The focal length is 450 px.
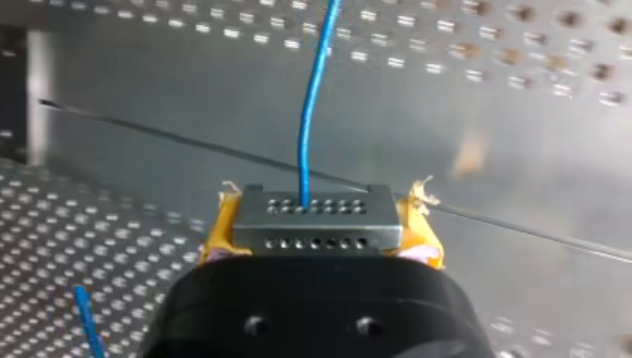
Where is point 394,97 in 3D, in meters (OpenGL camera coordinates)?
(0.042, 0.046, -0.236)

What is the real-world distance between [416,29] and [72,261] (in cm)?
30.8

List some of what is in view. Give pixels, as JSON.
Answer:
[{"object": "grey connector", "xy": [313, 224]}]

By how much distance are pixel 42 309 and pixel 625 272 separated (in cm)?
42.0

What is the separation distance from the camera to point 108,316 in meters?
0.353

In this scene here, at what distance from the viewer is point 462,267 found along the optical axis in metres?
0.242

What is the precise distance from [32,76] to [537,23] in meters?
0.329

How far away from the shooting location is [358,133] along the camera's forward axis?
247mm

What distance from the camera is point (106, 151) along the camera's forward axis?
0.316 meters

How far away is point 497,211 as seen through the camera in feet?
0.752

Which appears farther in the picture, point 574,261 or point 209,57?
point 209,57

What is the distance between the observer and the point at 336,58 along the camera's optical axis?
24.2 centimetres

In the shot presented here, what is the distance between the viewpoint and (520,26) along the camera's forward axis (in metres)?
0.207

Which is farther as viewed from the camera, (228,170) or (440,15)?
(228,170)

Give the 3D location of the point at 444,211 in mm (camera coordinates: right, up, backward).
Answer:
(70, -14, -239)

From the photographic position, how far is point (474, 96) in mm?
221

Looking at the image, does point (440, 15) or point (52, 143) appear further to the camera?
point (52, 143)
